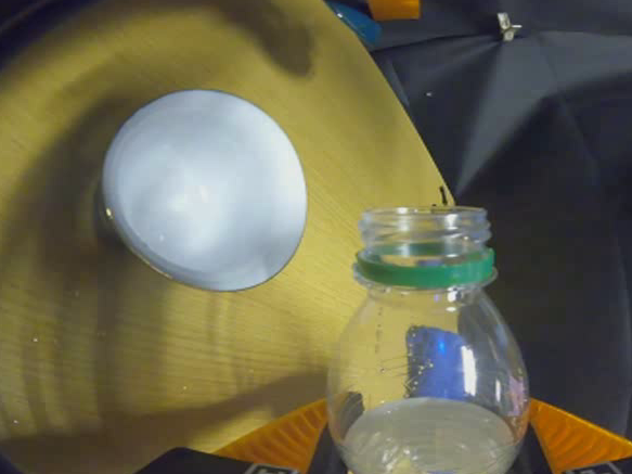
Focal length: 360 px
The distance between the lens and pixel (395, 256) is 85 mm.
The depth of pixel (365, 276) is 90 mm.
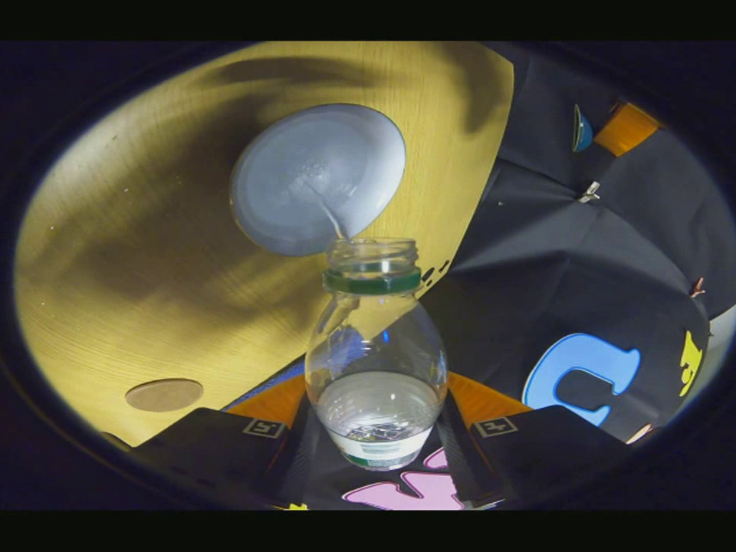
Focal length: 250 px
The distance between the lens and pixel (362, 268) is 86 mm.
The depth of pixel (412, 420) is 85 mm.
